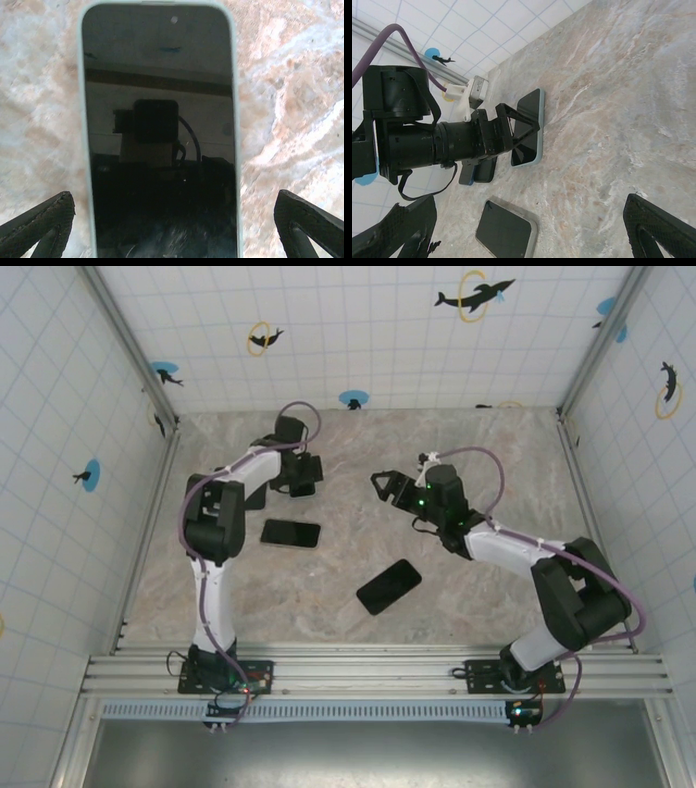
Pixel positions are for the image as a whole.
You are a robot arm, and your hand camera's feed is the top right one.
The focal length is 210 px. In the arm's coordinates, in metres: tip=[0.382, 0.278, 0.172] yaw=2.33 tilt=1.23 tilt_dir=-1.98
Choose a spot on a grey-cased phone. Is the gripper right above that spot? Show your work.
Grey-cased phone: pixel (505, 232)
Going straight down, the gripper lands at: (668, 236)
Offset right in the image ≈ -0.220 m
Offset up in the image ≈ 0.025 m
Image right, in the arm's axes = (cos(yaw), sin(yaw)) = (cos(2.33), sin(2.33)) = (-0.688, 0.725)
Image up, in the arm's axes = (-sin(yaw), cos(yaw)) = (-0.725, -0.688)
Move = offset right × image right + offset up × image up = -0.220 × (-0.688, 0.725) + 0.025 × (-0.725, -0.688) = (0.133, -0.177) m
Goal = tip + move = (0.382, 0.278) + (0.133, -0.177) = (0.515, 0.101) m
Length of the move = √(0.133² + (-0.177)²) = 0.221 m
Lined up (within 0.02 m)? 0.221 ≥ 0.02, so no
